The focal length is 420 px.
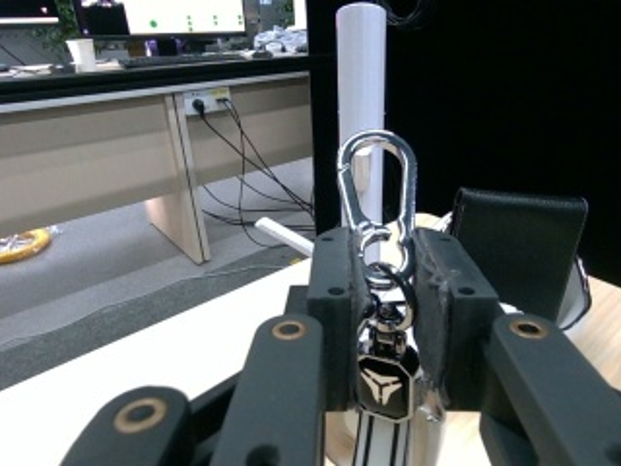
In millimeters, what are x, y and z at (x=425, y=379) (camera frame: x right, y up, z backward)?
(24, -30, -85)

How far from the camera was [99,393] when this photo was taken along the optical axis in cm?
34.0

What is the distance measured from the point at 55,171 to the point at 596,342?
144.0 centimetres

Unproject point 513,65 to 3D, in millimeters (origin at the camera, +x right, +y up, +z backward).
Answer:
(475, 394, -944)

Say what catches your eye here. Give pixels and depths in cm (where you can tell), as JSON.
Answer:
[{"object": "carabiner", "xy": [379, 191]}, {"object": "black hexagonal fob", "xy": [385, 381], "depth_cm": 8.7}, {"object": "pole", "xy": [359, 59]}]

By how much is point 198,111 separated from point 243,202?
804 mm

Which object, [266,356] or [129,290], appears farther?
[129,290]

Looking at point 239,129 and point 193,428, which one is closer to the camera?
point 193,428

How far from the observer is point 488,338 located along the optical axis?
2.94 inches

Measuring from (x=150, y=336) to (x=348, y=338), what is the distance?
1.176 feet

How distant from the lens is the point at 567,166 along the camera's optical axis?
35.68 inches

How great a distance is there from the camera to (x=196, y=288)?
5.219 feet

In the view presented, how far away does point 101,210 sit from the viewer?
4.767 ft

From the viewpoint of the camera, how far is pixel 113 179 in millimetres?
1439

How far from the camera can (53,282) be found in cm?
168.9

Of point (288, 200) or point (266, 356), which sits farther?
point (288, 200)

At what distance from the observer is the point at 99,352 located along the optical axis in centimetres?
38.0

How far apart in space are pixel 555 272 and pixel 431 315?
0.882 ft
